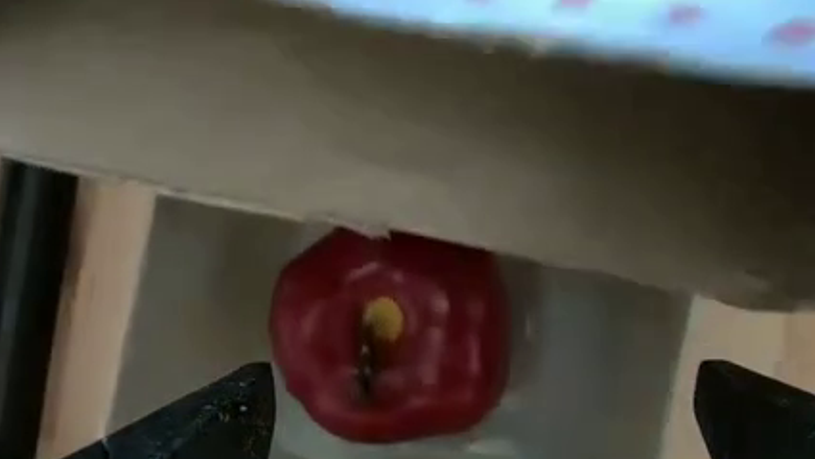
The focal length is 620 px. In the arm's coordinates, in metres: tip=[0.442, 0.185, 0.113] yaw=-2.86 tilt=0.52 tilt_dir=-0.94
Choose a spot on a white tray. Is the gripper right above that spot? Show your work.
White tray: at (578, 392)
Where the gripper would land: (507, 384)
Gap right in the image ≈ 0.019 m
Gap up in the image ≈ -0.006 m
Image right, in the arm's axes = (cos(yaw), sin(yaw)) = (cos(-2.86), sin(-2.86)) = (-0.961, -0.278)
Image up, in the arm's axes = (-sin(yaw), cos(yaw)) = (0.278, -0.961)
Move = gap right × image right + gap up × image up = 0.019 × (-0.961, -0.278) + (-0.006) × (0.278, -0.961) = (-0.020, 0.000) m
Target = tip + move = (0.442, 0.185) + (-0.020, 0.000) = (0.422, 0.185) m
Length of the move = √((-0.020)² + 0.000²) = 0.02000 m
Lined up (within 0.02 m)? 0.02000 ≥ 0.02, so no
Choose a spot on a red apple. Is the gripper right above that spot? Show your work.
Red apple: at (388, 333)
Where the gripper would land: (507, 384)
Gap right in the image ≈ -0.028 m
Gap up in the image ≈ 0.012 m
Image right, in the arm's axes = (cos(yaw), sin(yaw)) = (cos(-2.86), sin(-2.86)) = (-0.961, -0.278)
Image up, in the arm's axes = (-sin(yaw), cos(yaw)) = (0.278, -0.961)
Move = gap right × image right + gap up × image up = -0.028 × (-0.961, -0.278) + 0.012 × (0.278, -0.961) = (0.030, -0.004) m
Target = tip + move = (0.442, 0.185) + (0.030, -0.004) = (0.472, 0.181) m
Length of the move = √(0.030² + (-0.004)²) = 0.030 m
Lined up (within 0.02 m)? 0.030 ≥ 0.02, so no
